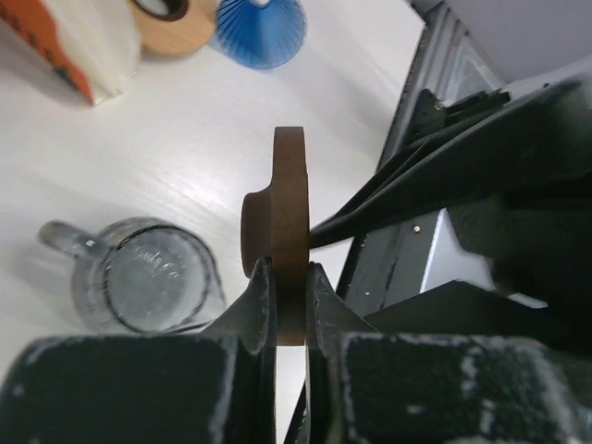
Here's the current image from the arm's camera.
Looking through the camera, pixel [228, 398] is about 3.3 cm away.
Between pixel [506, 59] and pixel [432, 235], the greater distance from the camera belongs to pixel [506, 59].
Along the camera's viewing axis, pixel [519, 135] is 9.8 cm out.
The z-distance from the camera to pixel [224, 228] is 37.6 cm.
